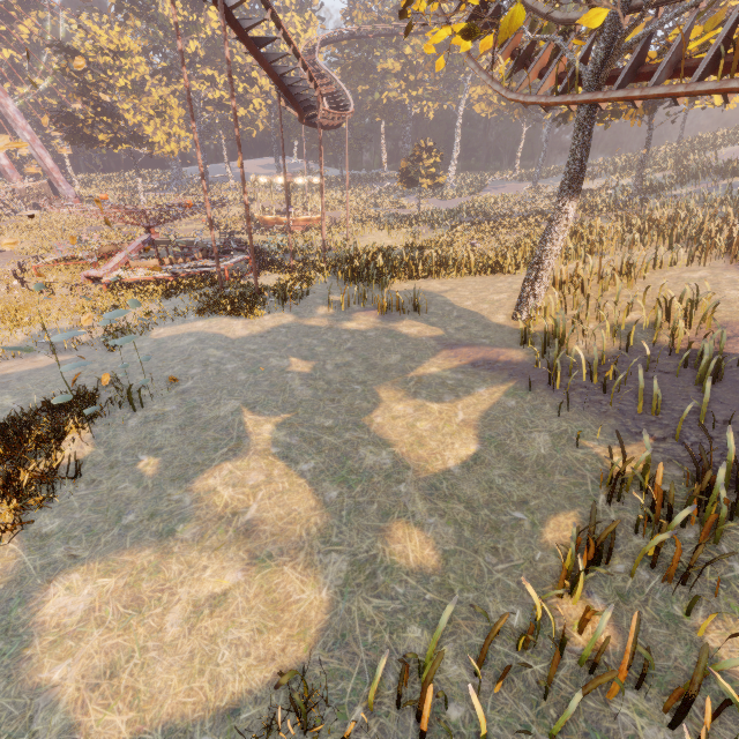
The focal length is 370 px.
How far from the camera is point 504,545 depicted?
5.70 metres

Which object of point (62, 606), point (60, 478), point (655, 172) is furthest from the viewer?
point (655, 172)

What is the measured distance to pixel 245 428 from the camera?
26.7 feet

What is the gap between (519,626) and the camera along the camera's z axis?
15.4 feet

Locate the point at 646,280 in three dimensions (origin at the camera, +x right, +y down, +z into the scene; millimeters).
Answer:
(10952, -3544, 14633)

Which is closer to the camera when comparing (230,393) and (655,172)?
(230,393)

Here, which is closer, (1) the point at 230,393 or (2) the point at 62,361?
(1) the point at 230,393

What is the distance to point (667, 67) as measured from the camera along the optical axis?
8.62 m

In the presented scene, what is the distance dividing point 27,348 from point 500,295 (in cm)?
1539

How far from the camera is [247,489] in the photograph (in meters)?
6.63

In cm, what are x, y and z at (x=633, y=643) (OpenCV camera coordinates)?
(263, 274, 369)

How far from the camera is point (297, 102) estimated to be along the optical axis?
62.3 feet

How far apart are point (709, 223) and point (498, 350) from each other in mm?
15554

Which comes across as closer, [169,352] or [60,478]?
[60,478]

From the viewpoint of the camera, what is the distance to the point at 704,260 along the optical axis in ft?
48.1

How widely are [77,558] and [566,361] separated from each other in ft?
36.7

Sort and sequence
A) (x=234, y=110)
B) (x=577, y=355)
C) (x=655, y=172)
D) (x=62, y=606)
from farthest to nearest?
1. (x=655, y=172)
2. (x=234, y=110)
3. (x=577, y=355)
4. (x=62, y=606)

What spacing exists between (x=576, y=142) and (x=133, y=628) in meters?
14.3

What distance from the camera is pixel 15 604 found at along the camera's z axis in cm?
482

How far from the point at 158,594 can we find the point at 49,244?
117 ft

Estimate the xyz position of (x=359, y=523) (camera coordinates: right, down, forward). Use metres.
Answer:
(-0.16, 2.51, 6.02)

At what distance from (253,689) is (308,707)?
65 centimetres

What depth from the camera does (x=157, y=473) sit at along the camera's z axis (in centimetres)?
691
